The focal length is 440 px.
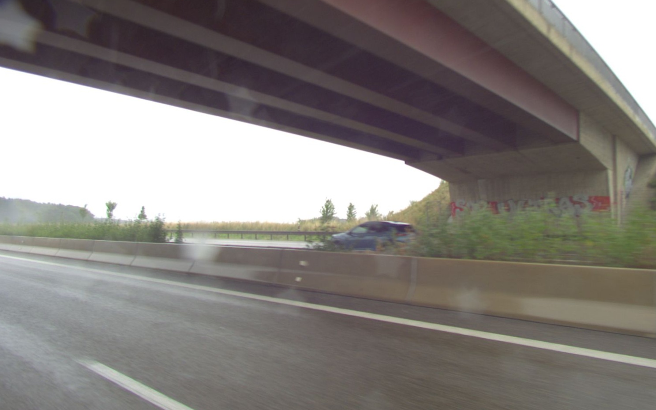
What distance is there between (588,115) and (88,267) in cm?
2356

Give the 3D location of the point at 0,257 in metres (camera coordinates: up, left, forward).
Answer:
(-2.40, 15.42, 20.71)

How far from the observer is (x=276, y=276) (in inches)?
391

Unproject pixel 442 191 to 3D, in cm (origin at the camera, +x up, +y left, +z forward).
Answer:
(119, -1008, 3883)

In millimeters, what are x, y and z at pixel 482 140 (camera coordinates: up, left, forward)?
(3059, -7532, 21506)

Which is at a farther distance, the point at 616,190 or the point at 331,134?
the point at 616,190

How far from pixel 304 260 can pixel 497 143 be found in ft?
53.1

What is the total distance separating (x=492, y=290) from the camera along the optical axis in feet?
22.5

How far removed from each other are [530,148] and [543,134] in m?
0.90

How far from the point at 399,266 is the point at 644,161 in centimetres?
3162

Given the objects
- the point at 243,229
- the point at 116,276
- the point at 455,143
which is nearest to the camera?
the point at 116,276

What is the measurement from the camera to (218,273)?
11.2 m

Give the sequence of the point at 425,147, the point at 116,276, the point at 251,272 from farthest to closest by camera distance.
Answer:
1. the point at 425,147
2. the point at 116,276
3. the point at 251,272

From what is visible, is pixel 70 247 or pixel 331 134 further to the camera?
pixel 331 134

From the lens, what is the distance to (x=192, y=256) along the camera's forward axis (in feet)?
40.3

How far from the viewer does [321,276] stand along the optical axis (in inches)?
356

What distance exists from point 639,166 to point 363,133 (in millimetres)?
22387

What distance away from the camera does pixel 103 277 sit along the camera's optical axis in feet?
39.8

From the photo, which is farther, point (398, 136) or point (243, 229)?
point (243, 229)

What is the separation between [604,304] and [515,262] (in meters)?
1.28

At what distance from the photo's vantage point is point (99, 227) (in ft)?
62.0

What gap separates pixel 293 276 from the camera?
31.5ft

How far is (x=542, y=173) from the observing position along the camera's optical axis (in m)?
27.3
